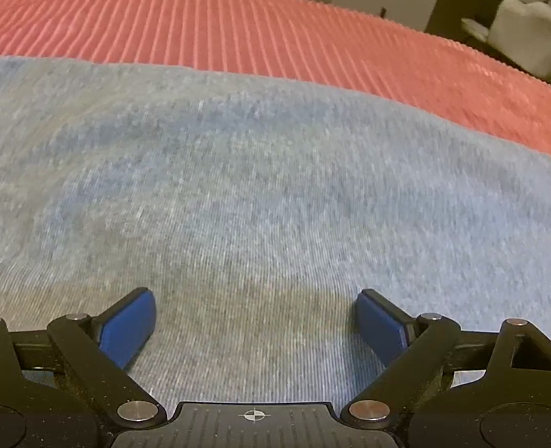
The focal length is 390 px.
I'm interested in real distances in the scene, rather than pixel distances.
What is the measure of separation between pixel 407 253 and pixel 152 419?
0.196m

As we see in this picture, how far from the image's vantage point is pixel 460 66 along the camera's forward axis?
1.535 ft

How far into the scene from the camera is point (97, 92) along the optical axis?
9.03 inches

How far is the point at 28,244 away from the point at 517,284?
30.3 cm

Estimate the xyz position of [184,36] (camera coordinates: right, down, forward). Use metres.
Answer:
(-0.082, -0.171, 0.322)

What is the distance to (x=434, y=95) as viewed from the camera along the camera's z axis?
1.211 feet

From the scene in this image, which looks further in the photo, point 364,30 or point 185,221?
point 364,30

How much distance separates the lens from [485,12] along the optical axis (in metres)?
1.247

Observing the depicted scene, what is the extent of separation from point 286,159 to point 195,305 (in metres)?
0.110

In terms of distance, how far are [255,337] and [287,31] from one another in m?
0.329

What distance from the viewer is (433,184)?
0.268 m

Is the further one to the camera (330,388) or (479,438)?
(330,388)

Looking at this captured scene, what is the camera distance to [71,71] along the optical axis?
0.782 feet

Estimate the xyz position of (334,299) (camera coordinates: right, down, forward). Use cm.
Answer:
(2.8, 3.6, 18.1)

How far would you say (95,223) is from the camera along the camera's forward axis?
17.7cm

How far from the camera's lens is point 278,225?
213mm

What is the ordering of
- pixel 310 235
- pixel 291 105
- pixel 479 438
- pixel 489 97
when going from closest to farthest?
pixel 479 438 < pixel 310 235 < pixel 291 105 < pixel 489 97

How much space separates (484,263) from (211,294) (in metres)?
0.184

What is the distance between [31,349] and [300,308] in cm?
12.1

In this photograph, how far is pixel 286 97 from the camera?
26.4 centimetres

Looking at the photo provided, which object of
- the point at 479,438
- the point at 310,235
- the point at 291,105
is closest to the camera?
the point at 479,438

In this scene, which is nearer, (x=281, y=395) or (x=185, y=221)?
(x=281, y=395)

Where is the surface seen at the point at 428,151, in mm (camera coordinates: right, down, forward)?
(122, -56, 288)
